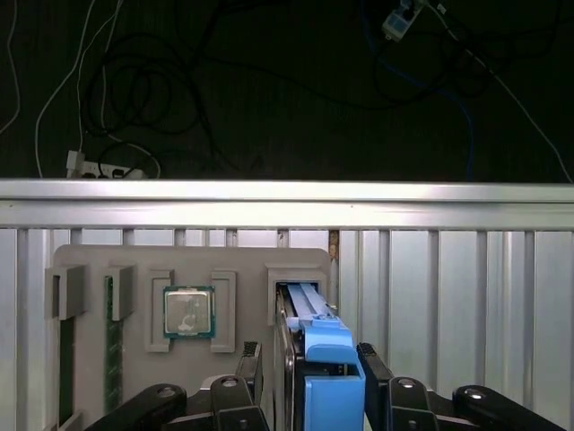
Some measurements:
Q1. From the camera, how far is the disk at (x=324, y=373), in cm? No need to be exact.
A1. Roughly 12 centimetres.

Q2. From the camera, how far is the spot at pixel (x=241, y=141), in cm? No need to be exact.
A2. Roughly 109 centimetres.

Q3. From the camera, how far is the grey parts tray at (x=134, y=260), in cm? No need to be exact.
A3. Roughly 26 centimetres.

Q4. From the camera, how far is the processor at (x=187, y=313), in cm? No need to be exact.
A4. Roughly 25 centimetres.

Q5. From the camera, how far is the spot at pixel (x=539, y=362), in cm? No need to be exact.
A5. Roughly 28 centimetres.

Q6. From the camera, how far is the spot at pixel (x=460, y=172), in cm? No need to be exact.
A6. Roughly 113 centimetres.

